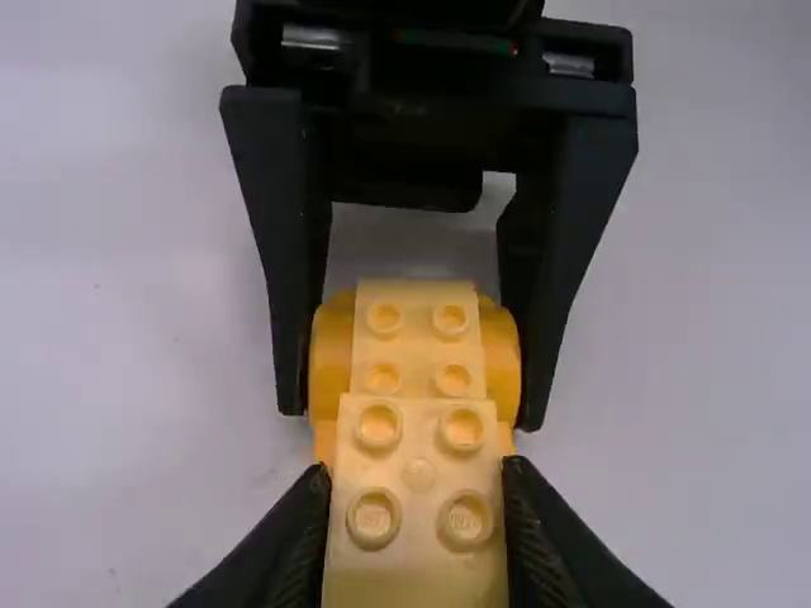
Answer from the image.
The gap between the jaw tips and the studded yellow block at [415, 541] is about 12 millimetres.
